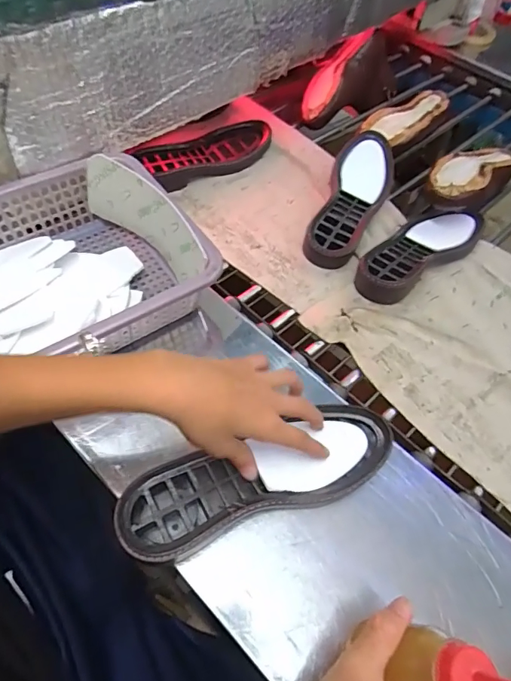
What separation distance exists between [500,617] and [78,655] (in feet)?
1.18

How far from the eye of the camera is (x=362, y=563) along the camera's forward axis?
15.10 inches

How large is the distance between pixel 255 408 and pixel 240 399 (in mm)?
15

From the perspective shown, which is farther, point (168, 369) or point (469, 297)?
point (469, 297)

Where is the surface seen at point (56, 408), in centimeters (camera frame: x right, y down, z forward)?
(-13.5, 4.6, 29.3)

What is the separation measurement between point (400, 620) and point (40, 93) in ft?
1.90

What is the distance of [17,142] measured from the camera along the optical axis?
18.57 inches

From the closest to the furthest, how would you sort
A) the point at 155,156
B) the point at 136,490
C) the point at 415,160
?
the point at 136,490 → the point at 155,156 → the point at 415,160

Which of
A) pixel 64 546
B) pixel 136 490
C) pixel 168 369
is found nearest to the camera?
pixel 168 369

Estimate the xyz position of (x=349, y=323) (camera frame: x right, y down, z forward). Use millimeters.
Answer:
(120, -22, 554)

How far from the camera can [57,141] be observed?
19.58 inches

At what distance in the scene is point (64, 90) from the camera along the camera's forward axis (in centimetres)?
47.0

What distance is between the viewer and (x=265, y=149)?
71.5 centimetres

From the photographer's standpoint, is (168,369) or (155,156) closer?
(168,369)

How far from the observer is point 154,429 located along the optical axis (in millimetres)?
444

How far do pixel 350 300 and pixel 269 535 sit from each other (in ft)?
1.02

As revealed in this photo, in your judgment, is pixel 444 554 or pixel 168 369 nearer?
pixel 168 369

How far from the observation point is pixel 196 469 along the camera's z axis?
1.277 ft

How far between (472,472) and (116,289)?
1.427 feet

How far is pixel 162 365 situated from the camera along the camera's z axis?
1.015 ft

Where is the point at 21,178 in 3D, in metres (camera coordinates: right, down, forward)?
(-0.269, -0.187, 0.499)

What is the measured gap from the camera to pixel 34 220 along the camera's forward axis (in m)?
0.52

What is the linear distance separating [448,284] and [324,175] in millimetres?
260
